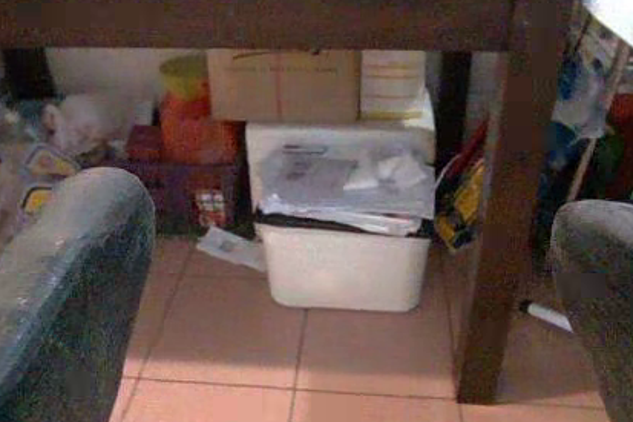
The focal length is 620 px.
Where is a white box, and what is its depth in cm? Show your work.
Position in the image: (319, 267)
Edge pixels: (267, 264), (423, 277)
Size in pixels = √((423 − 267)² + (277 − 264)²) = 157 px
True size ≈ 28.2 cm
Depth = focal length × true size ÷ size in pixels = 620 × 28.2 ÷ 157 = 111.4 cm
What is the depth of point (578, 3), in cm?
66.7
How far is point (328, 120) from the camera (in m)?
1.248
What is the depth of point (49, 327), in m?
0.064
